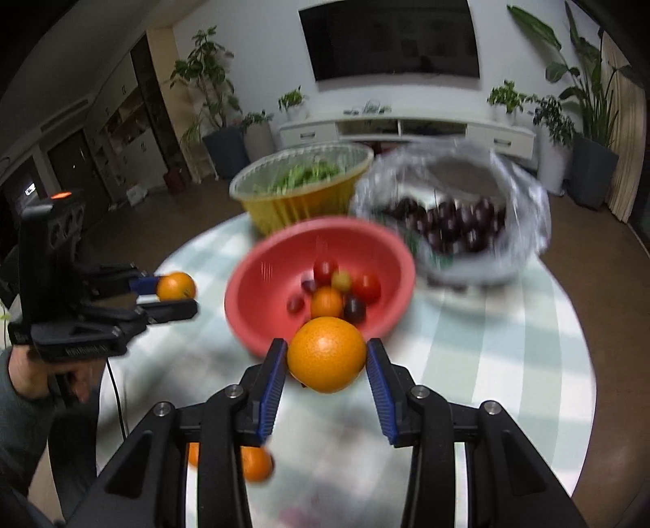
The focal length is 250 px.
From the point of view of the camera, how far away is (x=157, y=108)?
6.439 ft

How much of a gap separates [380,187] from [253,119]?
2.07 m

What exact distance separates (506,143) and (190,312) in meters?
1.89

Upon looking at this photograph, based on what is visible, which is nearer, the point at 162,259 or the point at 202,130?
the point at 162,259

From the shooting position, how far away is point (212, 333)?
28.5 centimetres

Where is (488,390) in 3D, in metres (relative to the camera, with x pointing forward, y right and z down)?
(0.176, 0.148, 0.098)

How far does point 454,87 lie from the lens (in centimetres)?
125.0

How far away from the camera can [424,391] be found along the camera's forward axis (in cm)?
7.7

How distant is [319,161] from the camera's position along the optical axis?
46.9 cm

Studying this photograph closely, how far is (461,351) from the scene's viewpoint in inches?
8.32

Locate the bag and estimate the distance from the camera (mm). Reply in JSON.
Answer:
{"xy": [519, 195], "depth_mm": 167}

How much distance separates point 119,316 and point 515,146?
1.96 meters

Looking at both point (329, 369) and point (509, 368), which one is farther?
point (509, 368)

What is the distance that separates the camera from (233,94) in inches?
74.00

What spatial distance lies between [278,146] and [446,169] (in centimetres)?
224.8

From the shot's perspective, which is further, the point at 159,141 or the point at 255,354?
the point at 159,141

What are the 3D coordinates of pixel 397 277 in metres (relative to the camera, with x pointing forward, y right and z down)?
(0.233, 0.069, -0.005)

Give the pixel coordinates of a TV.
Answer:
(392,39)

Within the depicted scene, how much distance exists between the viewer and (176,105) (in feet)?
6.35
